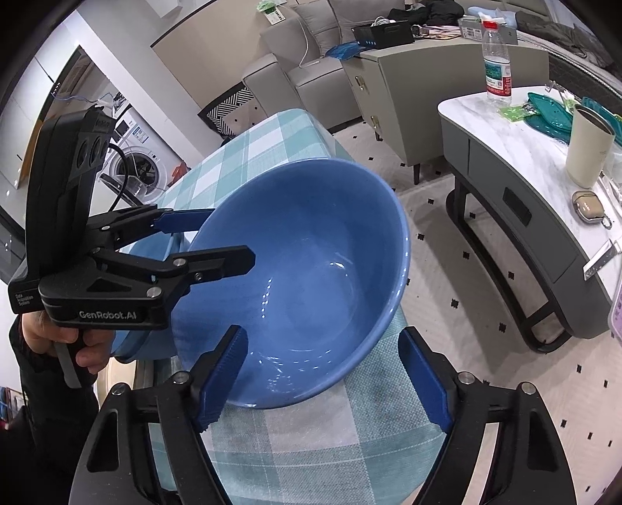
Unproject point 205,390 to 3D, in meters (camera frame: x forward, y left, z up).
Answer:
(0.068, 0.041, -0.043)

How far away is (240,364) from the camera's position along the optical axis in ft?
0.34

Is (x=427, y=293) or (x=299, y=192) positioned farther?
(x=427, y=293)

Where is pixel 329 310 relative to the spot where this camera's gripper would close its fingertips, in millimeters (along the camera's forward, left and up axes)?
(42, -4, 6)

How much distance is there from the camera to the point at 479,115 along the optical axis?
0.35 meters

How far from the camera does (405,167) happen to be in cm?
82.2

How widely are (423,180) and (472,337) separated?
1.822 feet

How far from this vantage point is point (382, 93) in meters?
0.50

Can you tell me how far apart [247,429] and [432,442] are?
154 millimetres

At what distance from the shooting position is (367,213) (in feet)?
0.48

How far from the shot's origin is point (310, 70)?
91.9 cm

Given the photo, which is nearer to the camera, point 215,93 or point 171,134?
point 171,134

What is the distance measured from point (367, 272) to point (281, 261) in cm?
7.8

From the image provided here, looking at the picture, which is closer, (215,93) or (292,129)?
(292,129)

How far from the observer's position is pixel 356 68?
0.55 meters

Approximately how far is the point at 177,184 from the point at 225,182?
26.6cm

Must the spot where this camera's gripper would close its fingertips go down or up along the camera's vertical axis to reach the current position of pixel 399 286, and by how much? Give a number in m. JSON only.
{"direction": "up", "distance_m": 0.030}

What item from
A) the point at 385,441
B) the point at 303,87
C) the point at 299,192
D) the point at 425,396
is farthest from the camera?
the point at 303,87

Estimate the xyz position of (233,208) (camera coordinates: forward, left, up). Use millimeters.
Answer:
(185, 75, 51)

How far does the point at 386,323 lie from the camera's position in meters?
0.09

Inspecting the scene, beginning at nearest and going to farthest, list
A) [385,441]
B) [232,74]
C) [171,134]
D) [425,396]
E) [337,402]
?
[425,396] < [385,441] < [337,402] < [171,134] < [232,74]

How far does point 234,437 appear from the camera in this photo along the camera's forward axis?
0.556ft

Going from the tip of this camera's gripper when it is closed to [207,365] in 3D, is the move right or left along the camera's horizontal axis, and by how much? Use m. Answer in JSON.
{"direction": "left", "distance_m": 0.047}

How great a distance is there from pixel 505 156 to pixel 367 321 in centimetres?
38.7

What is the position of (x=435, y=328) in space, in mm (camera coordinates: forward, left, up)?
(541, -285, -149)

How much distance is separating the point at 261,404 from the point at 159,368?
0.25 m

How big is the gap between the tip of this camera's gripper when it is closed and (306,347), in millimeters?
40
